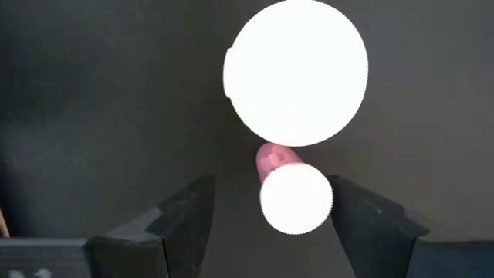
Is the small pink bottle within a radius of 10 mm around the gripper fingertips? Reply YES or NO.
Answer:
NO.
